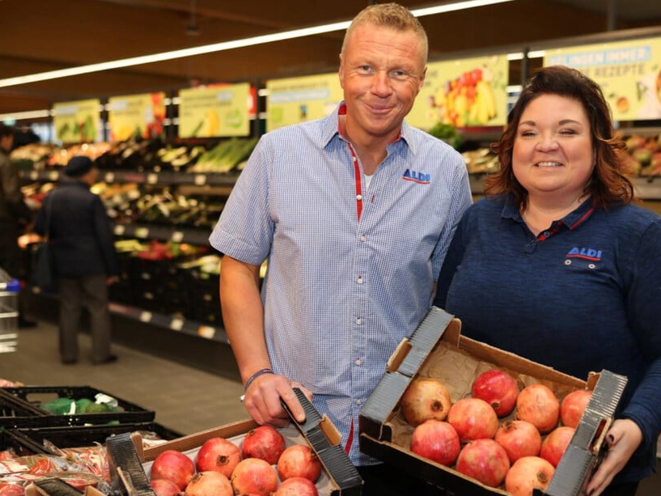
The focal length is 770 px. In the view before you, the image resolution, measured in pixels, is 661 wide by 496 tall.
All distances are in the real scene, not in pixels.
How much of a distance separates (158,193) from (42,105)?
445 inches

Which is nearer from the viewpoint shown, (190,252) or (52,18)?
(190,252)

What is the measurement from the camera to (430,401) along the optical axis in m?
1.59

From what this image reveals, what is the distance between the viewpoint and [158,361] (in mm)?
6810

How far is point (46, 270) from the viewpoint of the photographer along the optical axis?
6.56 m

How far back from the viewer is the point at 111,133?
340 inches

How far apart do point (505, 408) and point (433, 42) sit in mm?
6654

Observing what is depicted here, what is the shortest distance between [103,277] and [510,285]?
217 inches

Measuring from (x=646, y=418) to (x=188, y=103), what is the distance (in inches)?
246

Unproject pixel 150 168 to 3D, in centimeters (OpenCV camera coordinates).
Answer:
(-168, -74, 716)

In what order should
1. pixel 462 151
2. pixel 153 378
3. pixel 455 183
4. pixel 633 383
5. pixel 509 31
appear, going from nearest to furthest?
pixel 633 383, pixel 455 183, pixel 462 151, pixel 153 378, pixel 509 31

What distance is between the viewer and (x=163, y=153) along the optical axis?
731 cm

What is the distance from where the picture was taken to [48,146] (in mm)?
9867

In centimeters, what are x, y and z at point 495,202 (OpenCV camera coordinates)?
(41, -11, 192)

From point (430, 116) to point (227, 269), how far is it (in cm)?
338

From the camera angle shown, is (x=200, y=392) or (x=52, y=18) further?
(x=52, y=18)

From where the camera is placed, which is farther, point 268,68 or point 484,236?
point 268,68

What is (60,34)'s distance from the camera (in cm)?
1176

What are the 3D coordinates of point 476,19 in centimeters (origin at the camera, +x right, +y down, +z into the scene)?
(144, -226, 764)

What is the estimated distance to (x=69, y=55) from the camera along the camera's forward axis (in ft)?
39.6

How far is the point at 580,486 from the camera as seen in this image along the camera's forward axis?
1302 mm

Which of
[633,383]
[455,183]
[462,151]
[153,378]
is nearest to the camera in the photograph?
[633,383]

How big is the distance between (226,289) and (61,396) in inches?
49.5
